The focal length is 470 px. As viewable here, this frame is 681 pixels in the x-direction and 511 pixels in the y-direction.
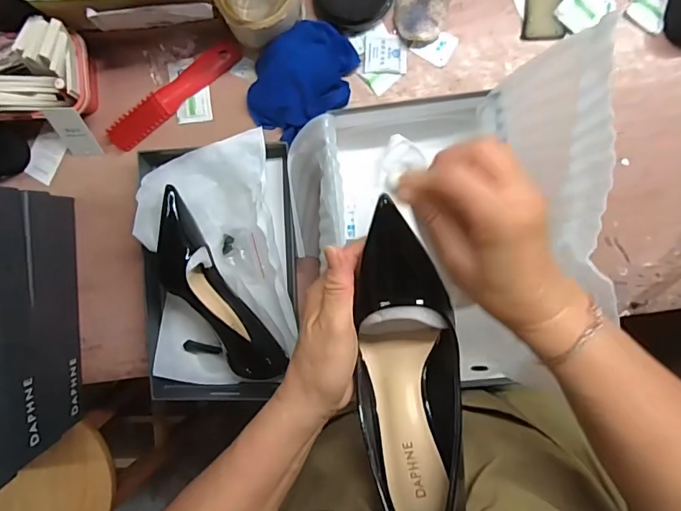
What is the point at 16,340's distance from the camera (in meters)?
0.466

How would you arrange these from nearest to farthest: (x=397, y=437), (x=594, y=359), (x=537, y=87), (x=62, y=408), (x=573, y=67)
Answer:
(x=594, y=359) → (x=397, y=437) → (x=573, y=67) → (x=537, y=87) → (x=62, y=408)

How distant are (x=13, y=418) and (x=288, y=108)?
1.446 ft

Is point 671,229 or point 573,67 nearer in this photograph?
point 573,67

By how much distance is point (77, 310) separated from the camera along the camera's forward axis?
23.63 inches

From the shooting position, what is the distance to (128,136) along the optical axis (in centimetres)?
57.1

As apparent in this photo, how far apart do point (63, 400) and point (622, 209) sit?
69.9 centimetres

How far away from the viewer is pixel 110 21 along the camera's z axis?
50.2 centimetres

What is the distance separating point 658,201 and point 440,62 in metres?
0.297

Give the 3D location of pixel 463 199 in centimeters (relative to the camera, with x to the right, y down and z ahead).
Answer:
(6.9, -3.2, 27.6)

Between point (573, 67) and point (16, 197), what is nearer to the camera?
point (573, 67)

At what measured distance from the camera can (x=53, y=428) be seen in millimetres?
528

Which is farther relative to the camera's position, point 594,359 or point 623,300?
point 623,300

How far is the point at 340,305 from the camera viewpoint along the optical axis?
0.318 metres

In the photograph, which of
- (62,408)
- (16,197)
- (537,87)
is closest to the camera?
(537,87)

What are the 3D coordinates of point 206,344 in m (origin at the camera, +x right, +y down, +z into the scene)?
(-0.172, 0.113, 0.591)

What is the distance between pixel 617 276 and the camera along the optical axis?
0.577 m

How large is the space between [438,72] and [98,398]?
76.0 centimetres

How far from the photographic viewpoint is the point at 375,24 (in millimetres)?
562

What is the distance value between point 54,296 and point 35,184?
15.9 cm

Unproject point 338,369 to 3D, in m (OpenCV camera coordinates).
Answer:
(-0.002, 0.076, 0.318)

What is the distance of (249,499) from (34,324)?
13.35 inches

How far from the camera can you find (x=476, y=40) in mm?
560
